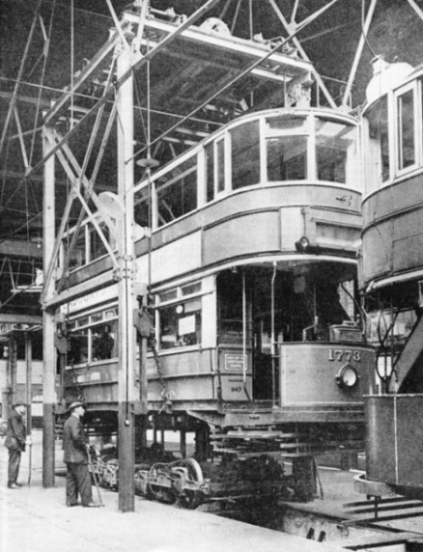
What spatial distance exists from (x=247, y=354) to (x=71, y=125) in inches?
245

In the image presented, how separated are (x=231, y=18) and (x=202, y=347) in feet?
26.7

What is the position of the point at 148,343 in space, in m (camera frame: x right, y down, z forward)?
(-1.07, 1.15, 12.62)

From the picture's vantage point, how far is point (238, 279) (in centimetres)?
1102

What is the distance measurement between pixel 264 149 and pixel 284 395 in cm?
346

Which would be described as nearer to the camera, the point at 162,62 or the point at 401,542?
the point at 401,542

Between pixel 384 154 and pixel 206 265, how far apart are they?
402cm

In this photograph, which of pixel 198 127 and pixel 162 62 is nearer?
pixel 162 62

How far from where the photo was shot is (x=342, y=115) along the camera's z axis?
1080 cm

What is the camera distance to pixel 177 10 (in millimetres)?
15461

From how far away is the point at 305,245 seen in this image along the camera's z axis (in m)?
10.1

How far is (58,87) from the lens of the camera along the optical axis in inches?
625

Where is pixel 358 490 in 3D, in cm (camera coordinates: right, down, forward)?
(138, 202, 700)

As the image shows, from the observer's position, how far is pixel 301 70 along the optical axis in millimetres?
12797

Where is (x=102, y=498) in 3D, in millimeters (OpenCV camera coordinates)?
(-1742, 3546, 11836)

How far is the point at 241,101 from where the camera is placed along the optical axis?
49.4 feet

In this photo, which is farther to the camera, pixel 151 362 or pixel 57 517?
pixel 151 362

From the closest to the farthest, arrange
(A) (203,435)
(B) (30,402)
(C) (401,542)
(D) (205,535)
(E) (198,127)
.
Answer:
1. (C) (401,542)
2. (D) (205,535)
3. (A) (203,435)
4. (E) (198,127)
5. (B) (30,402)

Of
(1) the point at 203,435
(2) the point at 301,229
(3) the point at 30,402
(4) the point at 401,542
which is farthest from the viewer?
(3) the point at 30,402

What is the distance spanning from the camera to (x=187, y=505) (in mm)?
11484

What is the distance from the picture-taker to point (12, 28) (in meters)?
14.5

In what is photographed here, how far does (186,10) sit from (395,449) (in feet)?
36.9

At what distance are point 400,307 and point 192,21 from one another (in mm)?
3628
